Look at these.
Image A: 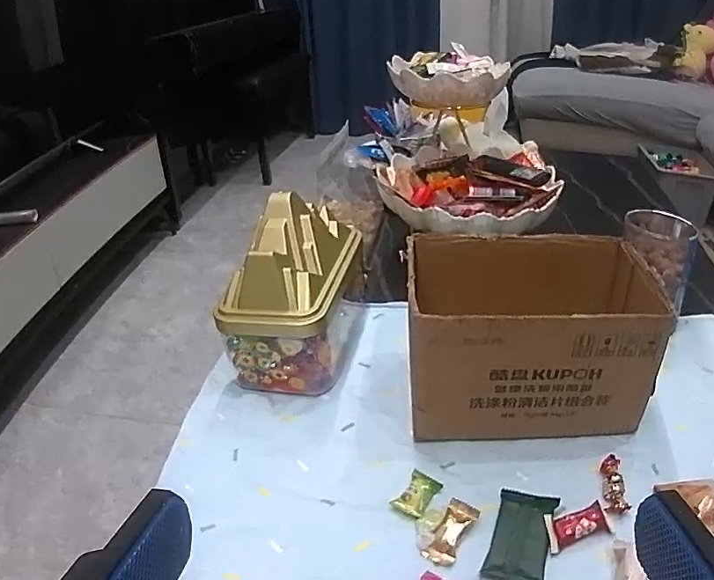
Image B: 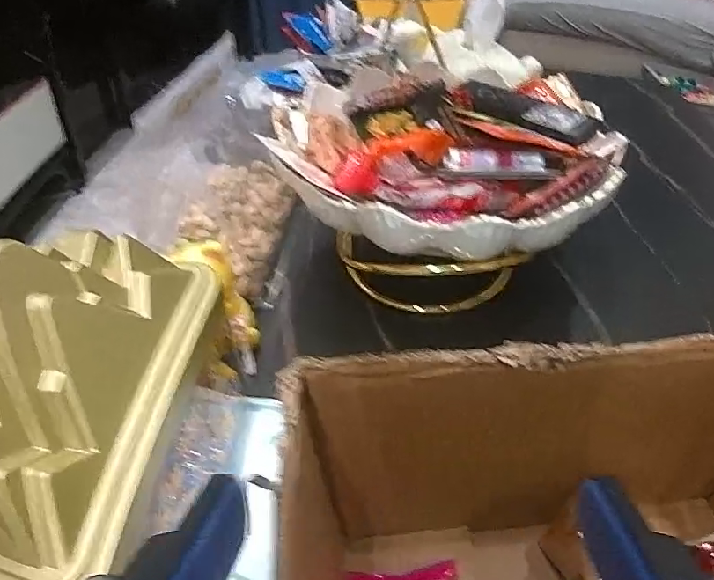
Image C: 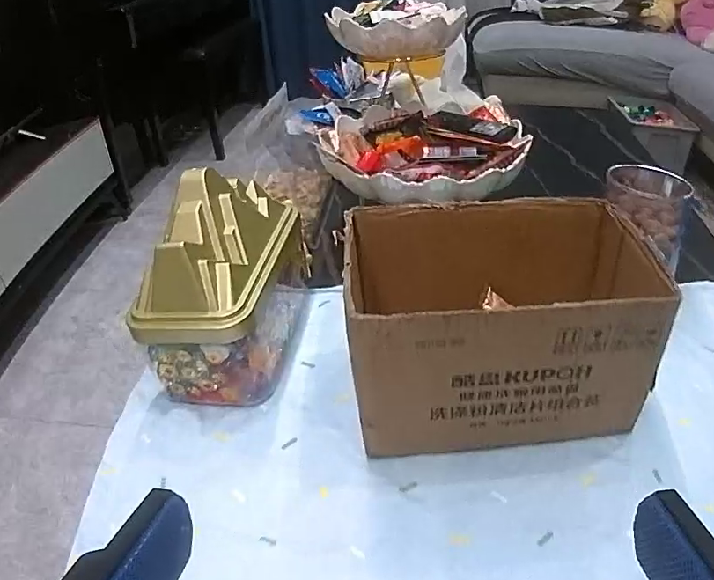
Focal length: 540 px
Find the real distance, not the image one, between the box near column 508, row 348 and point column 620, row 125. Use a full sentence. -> Measured point to point, the box near column 508, row 348 and point column 620, row 125 are 918mm apart.
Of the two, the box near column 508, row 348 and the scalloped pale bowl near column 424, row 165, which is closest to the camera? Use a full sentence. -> Weighing the box near column 508, row 348 against the scalloped pale bowl near column 424, row 165 for camera distance, the nearer is the box.
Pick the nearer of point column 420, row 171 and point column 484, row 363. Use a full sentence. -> When point column 420, row 171 and point column 484, row 363 are compared by distance to the camera, the closer is point column 484, row 363.
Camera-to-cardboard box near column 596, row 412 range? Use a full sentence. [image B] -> The cardboard box near column 596, row 412 has a depth from the camera of 197mm.
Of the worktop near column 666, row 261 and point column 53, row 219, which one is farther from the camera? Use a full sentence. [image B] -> Of point column 53, row 219 and the worktop near column 666, row 261, the one farther from the camera is point column 53, row 219.
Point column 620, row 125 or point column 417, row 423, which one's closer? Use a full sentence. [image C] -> Weighing point column 417, row 423 against point column 620, row 125 for camera distance, the nearer is point column 417, row 423.
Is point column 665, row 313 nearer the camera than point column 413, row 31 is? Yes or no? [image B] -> yes
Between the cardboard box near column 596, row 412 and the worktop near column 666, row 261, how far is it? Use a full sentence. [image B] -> Taking depth into account, the worktop near column 666, row 261 and the cardboard box near column 596, row 412 are 328mm apart.
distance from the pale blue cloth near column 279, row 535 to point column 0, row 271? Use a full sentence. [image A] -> From the pale blue cloth near column 279, row 535 to point column 0, row 271 it is 1087mm.
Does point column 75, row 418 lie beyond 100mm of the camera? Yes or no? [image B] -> yes
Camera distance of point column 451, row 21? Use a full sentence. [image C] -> The depth of point column 451, row 21 is 642mm.
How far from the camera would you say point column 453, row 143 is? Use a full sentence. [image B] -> The scene depth at point column 453, row 143 is 374mm.
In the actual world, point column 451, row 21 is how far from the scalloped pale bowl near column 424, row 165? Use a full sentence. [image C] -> A straight line from point column 451, row 21 to the scalloped pale bowl near column 424, row 165 would be 207mm long.
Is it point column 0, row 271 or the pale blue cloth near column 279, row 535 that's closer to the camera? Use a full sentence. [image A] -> Depth-wise, of point column 0, row 271 and the pale blue cloth near column 279, row 535, the nearer is the pale blue cloth near column 279, row 535.
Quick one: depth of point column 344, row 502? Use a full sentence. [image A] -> Seen from the camera, point column 344, row 502 lies at a depth of 458mm.
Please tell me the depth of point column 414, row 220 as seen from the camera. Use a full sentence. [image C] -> Point column 414, row 220 appears at a camera distance of 458mm.
